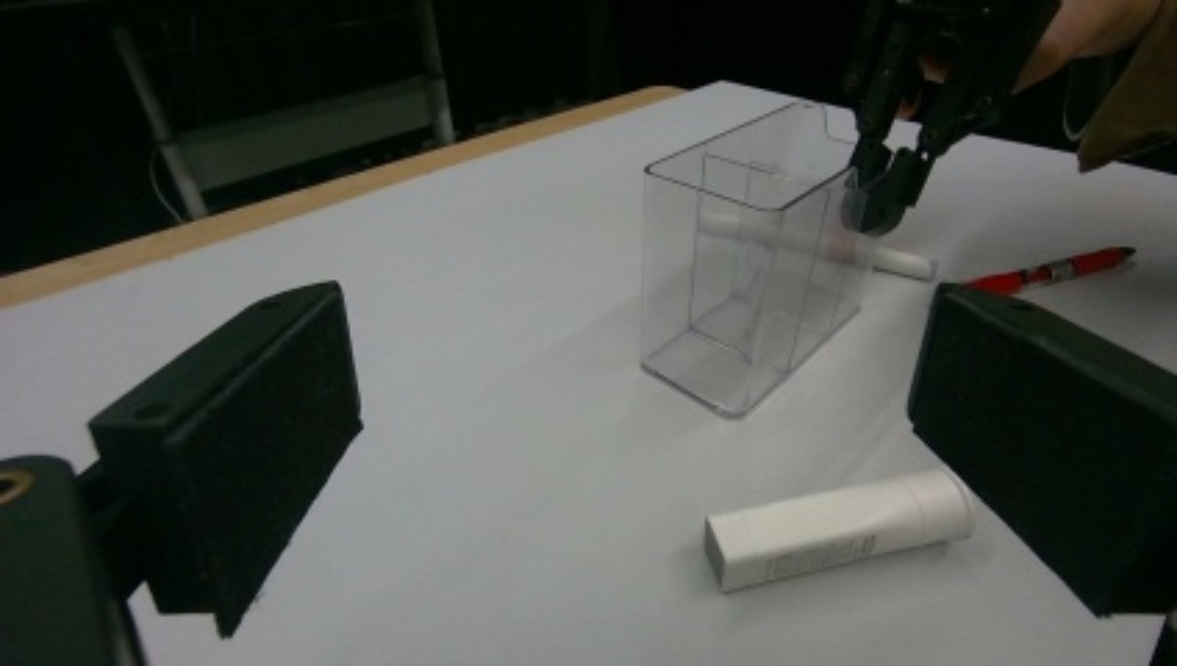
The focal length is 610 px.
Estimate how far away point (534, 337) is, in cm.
32.7
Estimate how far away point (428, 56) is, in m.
1.775
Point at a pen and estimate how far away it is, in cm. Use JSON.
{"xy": [1014, 278], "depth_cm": 34.0}
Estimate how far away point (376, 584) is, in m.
0.213
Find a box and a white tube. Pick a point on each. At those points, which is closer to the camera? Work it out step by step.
Box: pixel (753, 253), depth ≈ 22.1 cm
White tube: pixel (789, 536), depth ≈ 19.9 cm
Compare the depths: 19.9 < 22.1
Closer: white tube
